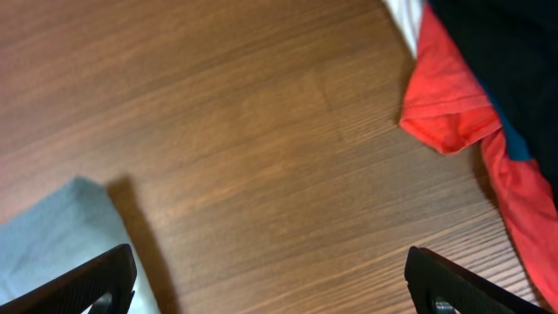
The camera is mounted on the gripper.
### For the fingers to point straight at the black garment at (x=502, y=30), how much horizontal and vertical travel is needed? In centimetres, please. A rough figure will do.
right by 24 / up by 7

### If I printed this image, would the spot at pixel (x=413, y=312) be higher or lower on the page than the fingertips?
lower

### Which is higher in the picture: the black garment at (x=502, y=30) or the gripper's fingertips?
the black garment at (x=502, y=30)

